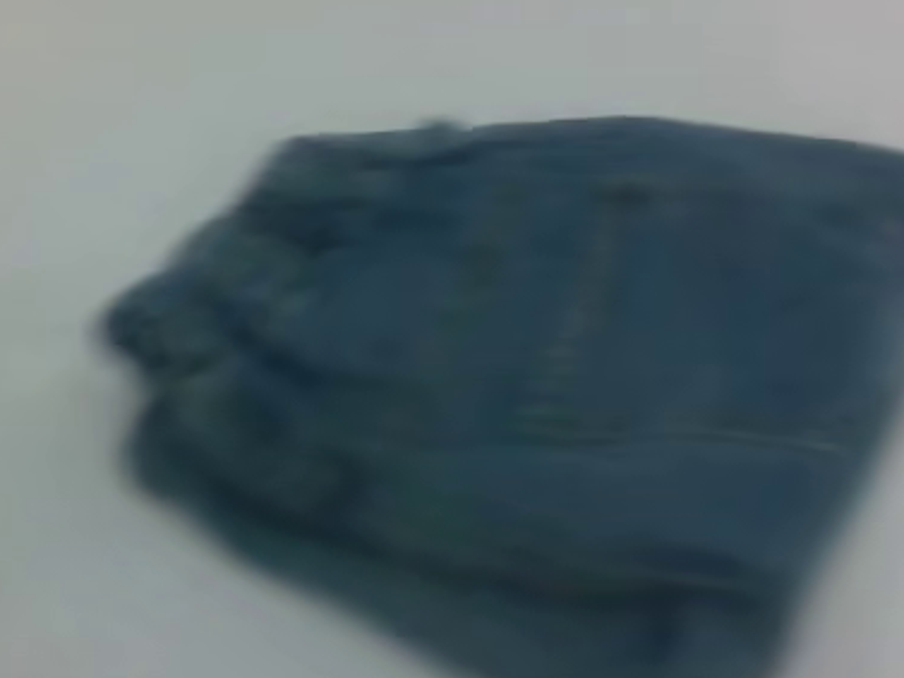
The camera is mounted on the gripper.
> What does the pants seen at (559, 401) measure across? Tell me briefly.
256 millimetres, roughly.
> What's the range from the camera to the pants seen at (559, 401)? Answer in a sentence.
It's about 507 millimetres away.
